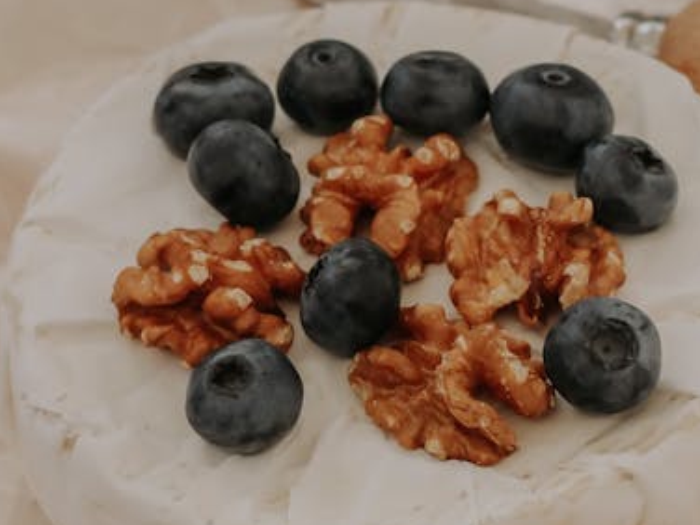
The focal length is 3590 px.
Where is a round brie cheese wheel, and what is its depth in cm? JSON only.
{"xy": [339, 473], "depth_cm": 49.8}
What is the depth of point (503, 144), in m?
0.531
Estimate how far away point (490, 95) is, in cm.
54.0
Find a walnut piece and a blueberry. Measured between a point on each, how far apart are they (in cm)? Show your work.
Walnut piece: at (449, 388), depth ≈ 49.6 cm
Blueberry: at (548, 114), depth ≈ 52.2 cm
Difference in the image plane ≈ 4.1 cm
Depth difference = 52.2 − 49.6 = 2.6 cm
Total distance = √(difference in the image plane² + depth difference²) = √(4.1² + 2.6²) = 4.9 cm
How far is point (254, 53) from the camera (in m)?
0.553
